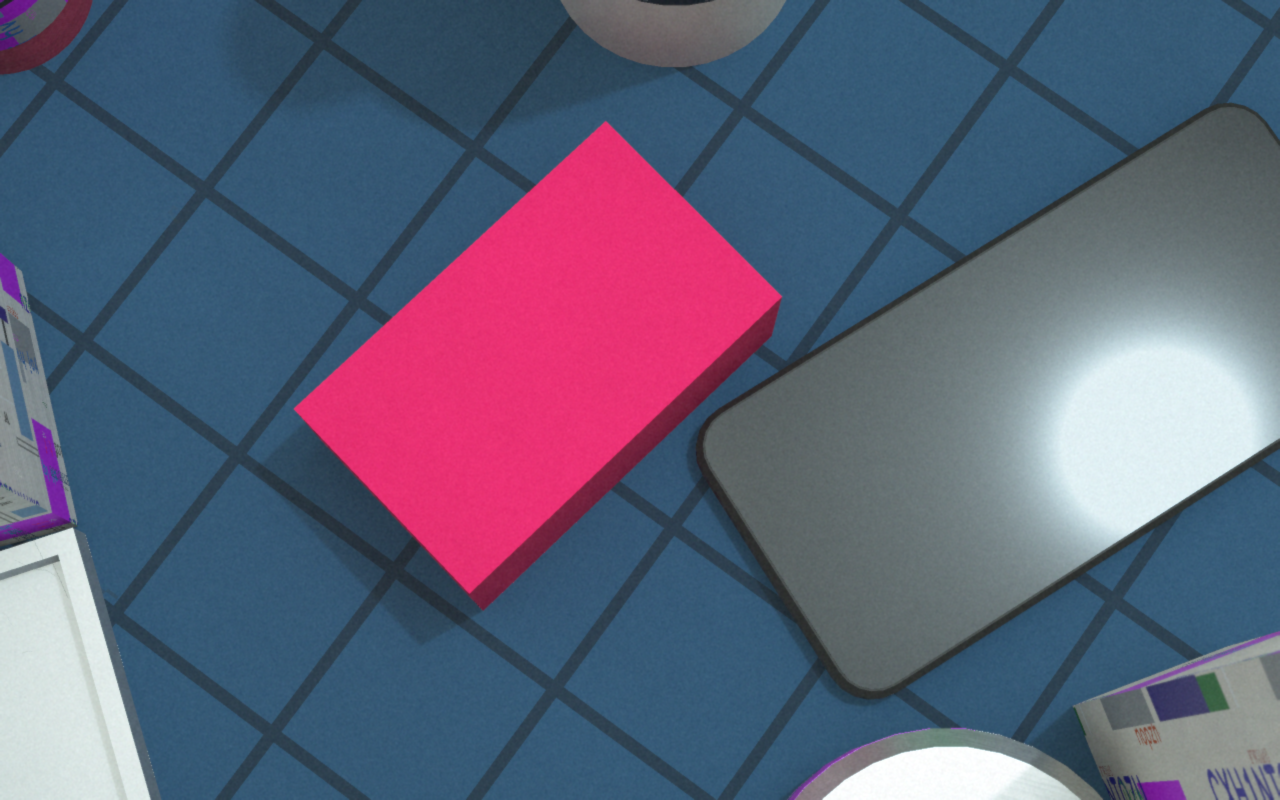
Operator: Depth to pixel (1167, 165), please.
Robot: About 50.1 cm.
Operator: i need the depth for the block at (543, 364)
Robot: About 46.1 cm.
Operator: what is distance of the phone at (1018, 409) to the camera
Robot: About 49.0 cm.
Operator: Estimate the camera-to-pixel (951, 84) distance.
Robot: About 51.3 cm.
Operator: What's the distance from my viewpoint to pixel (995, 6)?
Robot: About 51.7 cm.
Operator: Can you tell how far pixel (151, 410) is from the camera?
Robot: About 49.9 cm.
